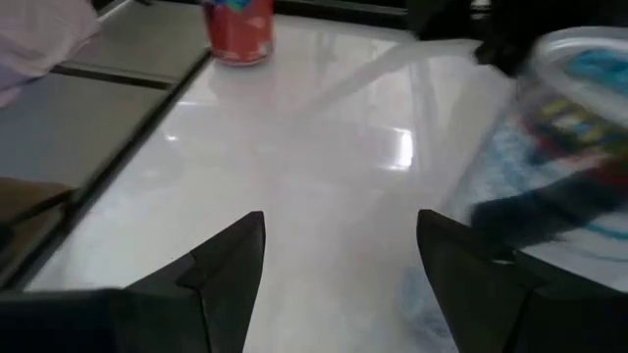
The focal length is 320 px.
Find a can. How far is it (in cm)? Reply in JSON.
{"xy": [238, 19], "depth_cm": 27.3}
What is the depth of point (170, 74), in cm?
29.1
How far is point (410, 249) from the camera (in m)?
0.182
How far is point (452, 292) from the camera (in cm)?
8.6
